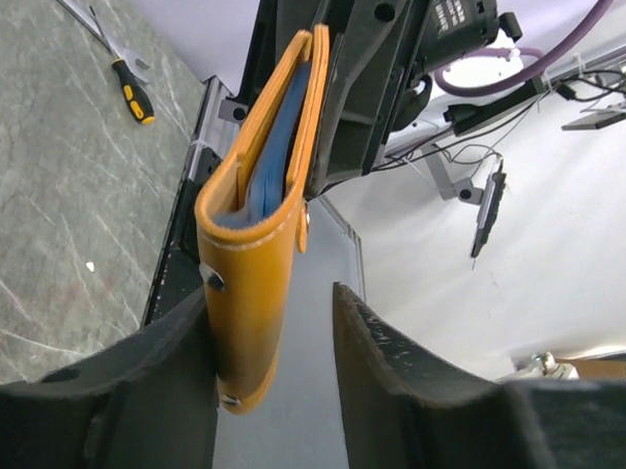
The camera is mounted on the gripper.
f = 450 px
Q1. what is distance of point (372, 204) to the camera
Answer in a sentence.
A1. Point (372, 204) sits 1272 millimeters from the camera.

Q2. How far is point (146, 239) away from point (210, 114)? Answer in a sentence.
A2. In the real scene, point (146, 239) and point (210, 114) are separated by 305 millimeters, point to point.

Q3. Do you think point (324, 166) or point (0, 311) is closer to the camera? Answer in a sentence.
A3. The nearer to the camera, of point (324, 166) and point (0, 311), is point (324, 166).

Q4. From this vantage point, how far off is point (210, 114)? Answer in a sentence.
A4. The depth of point (210, 114) is 728 millimeters.

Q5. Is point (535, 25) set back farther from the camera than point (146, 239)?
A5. yep

